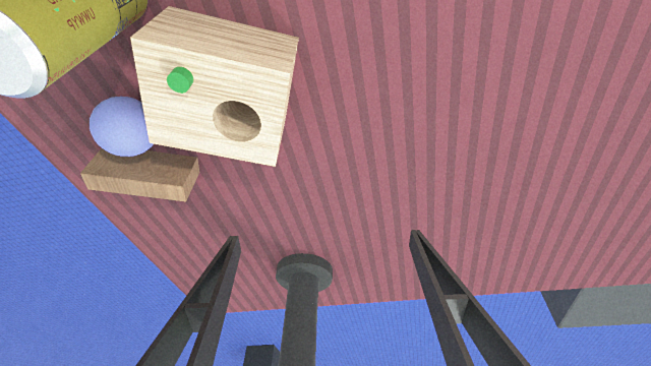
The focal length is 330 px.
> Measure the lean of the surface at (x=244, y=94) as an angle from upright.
90 degrees
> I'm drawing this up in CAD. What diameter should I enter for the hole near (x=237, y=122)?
3.8 centimeters
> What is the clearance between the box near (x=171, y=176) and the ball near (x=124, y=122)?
2.3 centimeters
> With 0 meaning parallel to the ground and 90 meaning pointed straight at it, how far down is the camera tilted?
46 degrees
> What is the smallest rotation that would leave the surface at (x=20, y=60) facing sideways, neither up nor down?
90 degrees
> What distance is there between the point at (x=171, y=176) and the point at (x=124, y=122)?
7.5 centimeters
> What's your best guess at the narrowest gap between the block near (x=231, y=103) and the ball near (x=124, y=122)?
1.8 centimeters
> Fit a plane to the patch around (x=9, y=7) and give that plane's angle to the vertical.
0 degrees
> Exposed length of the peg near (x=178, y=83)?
1.0 centimeters
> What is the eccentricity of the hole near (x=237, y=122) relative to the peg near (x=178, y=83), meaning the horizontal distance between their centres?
5.0 centimeters
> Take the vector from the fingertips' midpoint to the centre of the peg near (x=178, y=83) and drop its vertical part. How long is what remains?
10.8 centimeters
